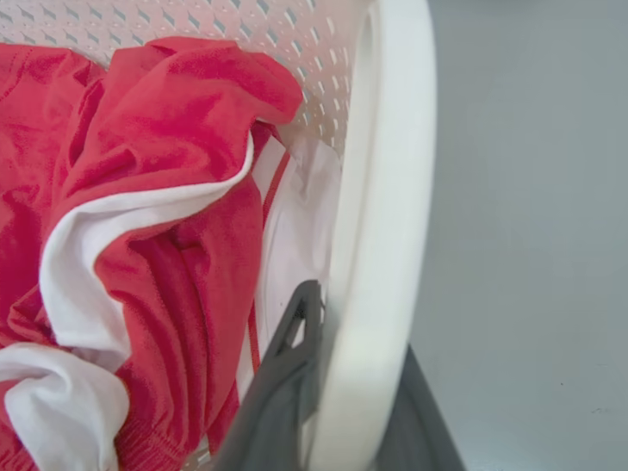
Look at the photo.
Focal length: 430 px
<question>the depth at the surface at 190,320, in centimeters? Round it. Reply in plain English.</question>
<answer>The surface at 190,320 has a depth from the camera of 17 centimeters.</answer>
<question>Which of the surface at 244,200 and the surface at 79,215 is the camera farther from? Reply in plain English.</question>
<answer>Between the surface at 244,200 and the surface at 79,215, the greater distance from the camera belongs to the surface at 244,200.</answer>
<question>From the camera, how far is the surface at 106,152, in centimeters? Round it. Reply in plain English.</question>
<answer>From the viewpoint of this photo, the surface at 106,152 is 16 centimeters away.</answer>
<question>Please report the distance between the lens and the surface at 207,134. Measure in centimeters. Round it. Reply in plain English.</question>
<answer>From the viewpoint of this photo, the surface at 207,134 is 17 centimeters away.</answer>
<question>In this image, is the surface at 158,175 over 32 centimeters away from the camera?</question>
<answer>No.</answer>
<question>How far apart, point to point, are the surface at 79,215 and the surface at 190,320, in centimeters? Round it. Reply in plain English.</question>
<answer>The surface at 79,215 and the surface at 190,320 are 6 centimeters apart.</answer>
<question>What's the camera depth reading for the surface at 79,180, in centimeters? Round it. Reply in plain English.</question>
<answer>The distance from the camera to the surface at 79,180 is 16 centimeters.</answer>
